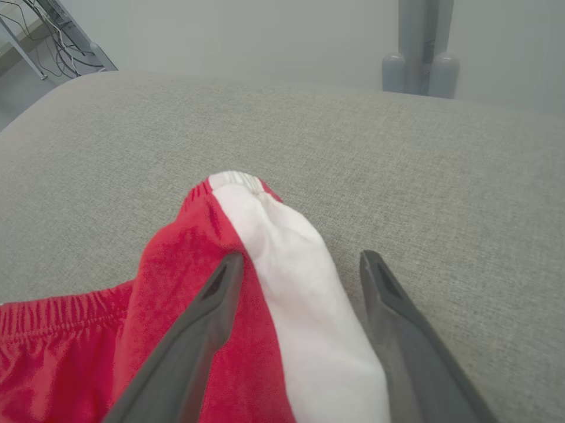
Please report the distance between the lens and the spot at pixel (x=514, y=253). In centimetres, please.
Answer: Estimated at 13.2 cm.
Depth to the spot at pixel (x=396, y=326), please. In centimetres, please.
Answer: It's 7.4 cm away.
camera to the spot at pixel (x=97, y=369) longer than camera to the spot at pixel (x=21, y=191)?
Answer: No.
